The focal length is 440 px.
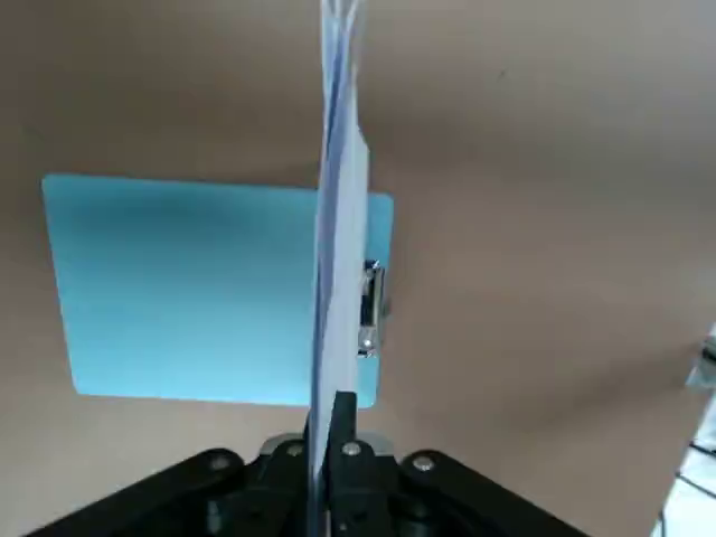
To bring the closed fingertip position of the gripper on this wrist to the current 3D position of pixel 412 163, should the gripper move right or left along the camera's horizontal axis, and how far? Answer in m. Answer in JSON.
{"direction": "right", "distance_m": 0.054}

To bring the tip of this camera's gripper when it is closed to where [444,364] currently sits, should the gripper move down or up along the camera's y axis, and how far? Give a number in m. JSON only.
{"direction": "down", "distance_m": 0.040}

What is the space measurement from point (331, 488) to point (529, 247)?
14.24 inches

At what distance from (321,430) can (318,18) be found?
0.333 metres

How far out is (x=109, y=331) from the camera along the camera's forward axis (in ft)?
1.377

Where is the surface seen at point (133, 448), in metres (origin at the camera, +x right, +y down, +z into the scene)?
(-0.244, 0.187, 0.464)

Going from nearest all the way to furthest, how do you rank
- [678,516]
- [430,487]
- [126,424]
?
1. [430,487]
2. [126,424]
3. [678,516]

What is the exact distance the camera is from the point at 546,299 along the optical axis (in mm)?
422

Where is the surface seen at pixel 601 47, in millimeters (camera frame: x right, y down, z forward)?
(199, -188, 355)

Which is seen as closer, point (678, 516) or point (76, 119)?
point (76, 119)

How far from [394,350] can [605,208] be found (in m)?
0.239

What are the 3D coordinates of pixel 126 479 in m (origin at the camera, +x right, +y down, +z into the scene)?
(-0.258, 0.227, 0.477)

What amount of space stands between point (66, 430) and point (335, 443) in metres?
0.470

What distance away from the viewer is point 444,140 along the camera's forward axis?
1.230 ft

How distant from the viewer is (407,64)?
356mm

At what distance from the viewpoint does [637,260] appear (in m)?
0.412

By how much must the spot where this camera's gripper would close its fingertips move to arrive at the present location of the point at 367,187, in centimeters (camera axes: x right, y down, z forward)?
(1.5, -12.7, 22.5)

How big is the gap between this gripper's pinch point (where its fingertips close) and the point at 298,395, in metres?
0.302

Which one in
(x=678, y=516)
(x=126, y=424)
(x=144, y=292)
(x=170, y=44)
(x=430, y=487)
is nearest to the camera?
(x=430, y=487)

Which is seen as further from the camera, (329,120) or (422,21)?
(422,21)

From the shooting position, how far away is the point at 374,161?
37.9 centimetres

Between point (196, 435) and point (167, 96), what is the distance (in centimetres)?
33.6

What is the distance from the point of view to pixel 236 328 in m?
0.421

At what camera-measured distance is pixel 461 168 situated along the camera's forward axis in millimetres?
382

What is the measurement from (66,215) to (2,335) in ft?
0.477

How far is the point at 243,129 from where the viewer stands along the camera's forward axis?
1.207ft

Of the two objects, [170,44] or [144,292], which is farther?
[144,292]
